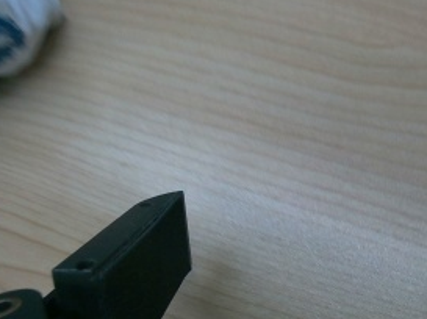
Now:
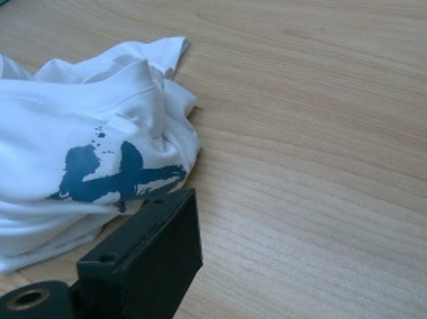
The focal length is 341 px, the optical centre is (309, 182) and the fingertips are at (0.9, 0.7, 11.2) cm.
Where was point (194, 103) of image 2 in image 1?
out of view
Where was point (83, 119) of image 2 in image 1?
out of view
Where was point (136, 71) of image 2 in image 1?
out of view
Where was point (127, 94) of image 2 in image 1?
out of view
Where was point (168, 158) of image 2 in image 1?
out of view
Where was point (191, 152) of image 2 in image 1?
[38, 10]
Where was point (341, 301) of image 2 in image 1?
[248, 195]
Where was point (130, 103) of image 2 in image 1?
out of view
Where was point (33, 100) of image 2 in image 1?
out of view
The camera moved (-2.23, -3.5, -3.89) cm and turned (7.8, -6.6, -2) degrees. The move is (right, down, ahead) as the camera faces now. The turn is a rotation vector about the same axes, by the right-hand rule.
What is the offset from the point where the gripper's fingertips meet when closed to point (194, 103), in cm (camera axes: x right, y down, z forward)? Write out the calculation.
In image 1: out of view, so can't triangulate
Depth by eye ≈ 22.5 cm
Right of the camera = (x - centre x) × depth / focal length = (194 - 309) × 22.5 / 341 = -7.6 cm
Down from the camera = (y - centre y) × depth / focal length = (103 - 182) × 22.5 / 341 = -5.2 cm
From the fingertips = (right, down, depth) - fingertips = (-7.6, -5.2, 22.5) - (0.9, 0.7, 11.2) = (-8.5, -5.9, 11.3) cm
Would the fingertips close on that exact spot? no
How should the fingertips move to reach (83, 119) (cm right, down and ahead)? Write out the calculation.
In image 1: out of view, so can't triangulate
Depth by eye ≈ 16.2 cm
Right of the camera = (x - centre x) × depth / focal length = (83 - 309) × 16.2 / 341 = -10.7 cm
Down from the camera = (y - centre y) × depth / focal length = (119 - 182) × 16.2 / 341 = -3.0 cm
From the fingertips = (right, down, depth) - fingertips = (-10.7, -3.0, 16.2) - (0.9, 0.7, 11.2) = (-11.6, -3.7, 5.0) cm
Would the fingertips close on that exact spot? no
